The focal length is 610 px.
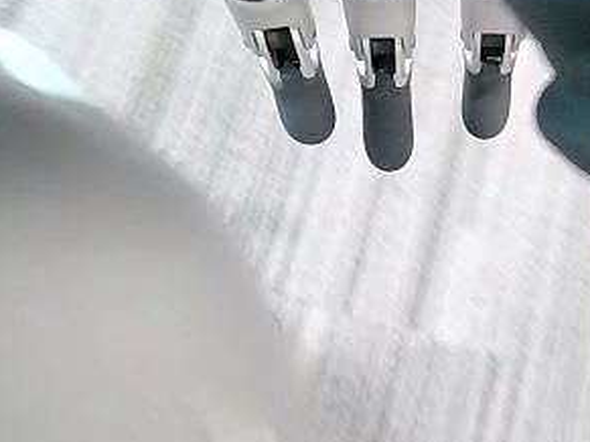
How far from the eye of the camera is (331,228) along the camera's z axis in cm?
55.8

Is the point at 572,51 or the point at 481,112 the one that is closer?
the point at 572,51

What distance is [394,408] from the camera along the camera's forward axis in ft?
1.776

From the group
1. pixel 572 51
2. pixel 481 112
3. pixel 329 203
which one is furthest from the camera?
pixel 329 203

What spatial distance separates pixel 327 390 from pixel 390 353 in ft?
0.222

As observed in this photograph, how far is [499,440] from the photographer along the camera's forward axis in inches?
22.12

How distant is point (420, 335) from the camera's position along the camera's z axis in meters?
0.562

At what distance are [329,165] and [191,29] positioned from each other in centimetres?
16.4

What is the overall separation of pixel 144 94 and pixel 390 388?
0.328 metres

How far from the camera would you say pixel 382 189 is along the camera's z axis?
57.9 centimetres

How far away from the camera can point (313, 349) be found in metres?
0.533

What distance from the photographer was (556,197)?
0.634m

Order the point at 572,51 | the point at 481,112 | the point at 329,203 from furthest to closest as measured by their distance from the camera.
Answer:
the point at 329,203 > the point at 481,112 > the point at 572,51

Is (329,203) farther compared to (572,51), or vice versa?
(329,203)

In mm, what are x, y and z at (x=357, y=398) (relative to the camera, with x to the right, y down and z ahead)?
(56, 157, 535)

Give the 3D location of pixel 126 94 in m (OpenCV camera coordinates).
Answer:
(-0.132, -0.102, 0.531)

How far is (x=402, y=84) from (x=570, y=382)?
534mm

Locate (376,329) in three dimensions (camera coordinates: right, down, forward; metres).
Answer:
(0.075, 0.099, 0.551)

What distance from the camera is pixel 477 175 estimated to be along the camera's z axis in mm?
611

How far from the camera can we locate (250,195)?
54.2 cm

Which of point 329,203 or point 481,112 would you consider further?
point 329,203

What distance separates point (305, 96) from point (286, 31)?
0.035 m

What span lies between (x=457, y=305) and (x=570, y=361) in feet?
0.491
